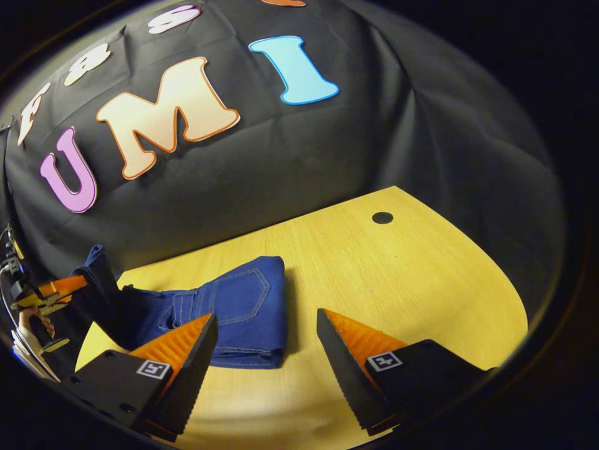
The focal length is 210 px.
- The point at (233,159) is less than 190 mm from camera, true?
A. Yes
B. No
- B.
- The point at (183,224) is less than 900 mm from camera, true?
A. Yes
B. No
- A.
- The point at (299,351) is less than 100 mm from camera, true?
A. Yes
B. No
- B.
- The point at (349,143) is less than 780 mm from camera, true?
A. No
B. Yes
- B.
- The point at (244,291) is less than 700 mm from camera, true?
A. Yes
B. No
- A.
- The point at (402,186) is less than 420 mm from camera, true?
A. Yes
B. No
- B.
- How far from the camera would you say the point at (107,142) is?
A. 163 mm
B. 321 mm
C. 42 mm
D. 83 mm
- B.
- Checking: how far is the point at (233,159) from the point at (402,186)?
A. 1173 mm
B. 805 mm
C. 552 mm
- C.
